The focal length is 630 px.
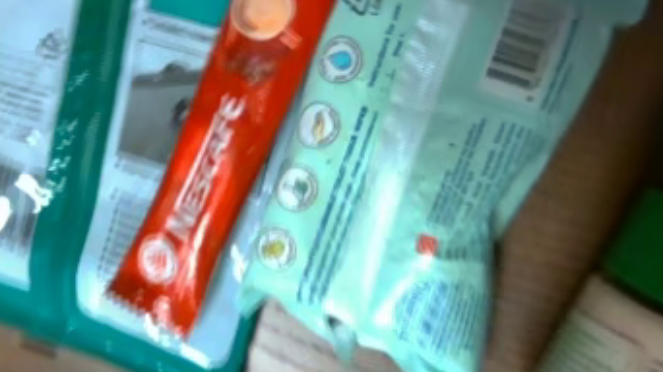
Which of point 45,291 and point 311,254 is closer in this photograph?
point 311,254

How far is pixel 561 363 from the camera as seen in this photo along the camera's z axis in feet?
0.543

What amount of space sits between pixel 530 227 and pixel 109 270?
13.8cm

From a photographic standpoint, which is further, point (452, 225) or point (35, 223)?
point (35, 223)

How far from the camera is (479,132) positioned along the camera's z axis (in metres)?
0.174

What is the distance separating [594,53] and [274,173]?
0.091 meters

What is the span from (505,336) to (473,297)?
36 millimetres

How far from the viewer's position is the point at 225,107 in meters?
0.187

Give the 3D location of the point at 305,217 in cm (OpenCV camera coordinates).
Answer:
(-0.8, 1.0, 18.4)

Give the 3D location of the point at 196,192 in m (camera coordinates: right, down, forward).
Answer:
(-0.042, 0.002, 0.193)

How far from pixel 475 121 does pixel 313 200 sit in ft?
0.160

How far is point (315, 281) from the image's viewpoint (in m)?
0.184

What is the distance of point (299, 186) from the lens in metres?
0.183

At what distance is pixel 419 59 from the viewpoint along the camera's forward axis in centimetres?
17.8

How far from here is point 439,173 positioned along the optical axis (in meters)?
0.176

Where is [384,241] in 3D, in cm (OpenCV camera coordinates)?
(1.4, 1.6, 17.9)

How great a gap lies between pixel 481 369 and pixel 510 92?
8.1 cm

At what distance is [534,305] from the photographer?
205 mm

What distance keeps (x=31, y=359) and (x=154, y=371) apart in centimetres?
6.0

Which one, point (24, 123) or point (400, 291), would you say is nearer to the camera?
point (400, 291)

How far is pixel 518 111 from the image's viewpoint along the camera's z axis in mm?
174
